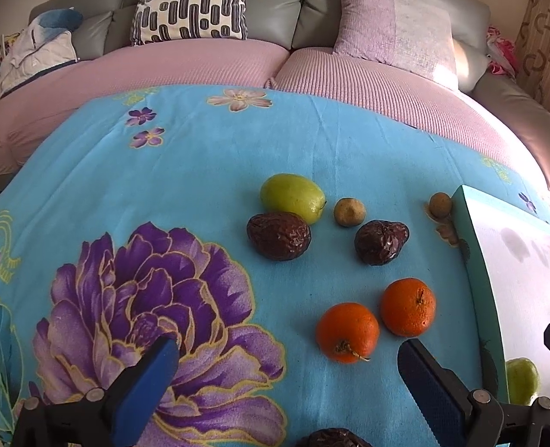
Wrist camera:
(1) In this photo, does point x=495, y=258 lie less than 100 mm from the point the shot was taken from? Return a boolean.
Solution: False
(2) Depth estimate for point x=454, y=67, please. In millimetres, please. Roughly is fine.
Solution: 576 mm.
(3) Point x=255, y=365 is how far from point x=296, y=120? In millimetres, please. Roughly is fine.
Solution: 275 mm.
(4) Camera distance of point x=315, y=335? In millimetres, please. Roughly is fine.
Solution: 138 mm.
(5) i need the depth for point x=345, y=320
In millimetres, please. Roughly is fine.
Solution: 129 mm.
(6) Is point x=460, y=213 nearer than 90 mm to the camera or not? Return a boolean.
Solution: False
(7) Along the viewing direction, how far away is point x=255, y=365? In millimetres, please. Roughly is fine.
Solution: 133 mm.
